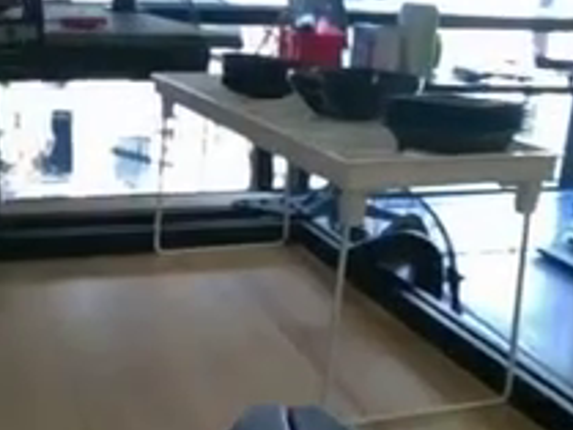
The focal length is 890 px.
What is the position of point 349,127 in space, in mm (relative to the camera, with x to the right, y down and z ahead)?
(39, -55, 585)

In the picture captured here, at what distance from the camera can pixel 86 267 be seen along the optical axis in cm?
73.8

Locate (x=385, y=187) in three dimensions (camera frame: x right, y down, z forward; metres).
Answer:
(0.049, -0.013, 0.464)

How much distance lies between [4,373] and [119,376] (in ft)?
0.233

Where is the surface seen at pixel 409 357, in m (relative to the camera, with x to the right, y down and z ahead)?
(0.082, 0.097, 0.608)

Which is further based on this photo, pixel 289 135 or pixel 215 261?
pixel 215 261

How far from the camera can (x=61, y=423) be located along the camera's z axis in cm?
48.4

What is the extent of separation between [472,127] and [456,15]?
3.456 m

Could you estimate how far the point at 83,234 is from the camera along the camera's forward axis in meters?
0.766

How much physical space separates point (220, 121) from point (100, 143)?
2.346 m

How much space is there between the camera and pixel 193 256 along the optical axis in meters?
0.785

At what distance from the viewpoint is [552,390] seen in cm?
53.6

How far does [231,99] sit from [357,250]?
18.0 cm

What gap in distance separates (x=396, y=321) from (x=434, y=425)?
16.1 cm

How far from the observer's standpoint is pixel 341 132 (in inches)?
21.85

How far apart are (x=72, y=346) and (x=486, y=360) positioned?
0.270m

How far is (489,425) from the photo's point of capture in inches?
20.60

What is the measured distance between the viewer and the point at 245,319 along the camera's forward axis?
65.2 cm

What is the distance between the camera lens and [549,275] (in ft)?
11.469
